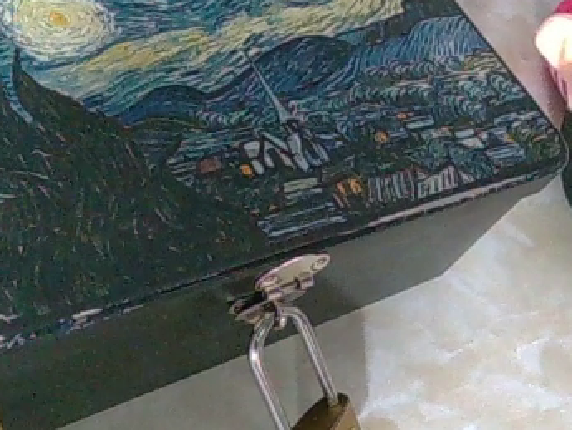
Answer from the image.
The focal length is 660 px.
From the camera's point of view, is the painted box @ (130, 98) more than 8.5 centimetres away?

yes

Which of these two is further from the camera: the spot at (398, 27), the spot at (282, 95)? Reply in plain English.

Depth comparison of the spot at (398, 27) and the spot at (282, 95): the farther is the spot at (398, 27).

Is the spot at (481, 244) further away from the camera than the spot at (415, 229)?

yes

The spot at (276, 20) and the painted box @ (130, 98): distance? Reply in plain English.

The spot at (276, 20) and the painted box @ (130, 98) sit about 6.3 centimetres from each other.

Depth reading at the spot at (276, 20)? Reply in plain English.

The spot at (276, 20) appears at a camera distance of 21.4 centimetres.

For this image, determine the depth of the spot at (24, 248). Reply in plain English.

Along the camera's viewing axis, the spot at (24, 248) is 14.6 centimetres out.

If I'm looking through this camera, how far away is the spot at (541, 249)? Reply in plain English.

The z-distance from the camera to the spot at (541, 249) is 31.9 centimetres.

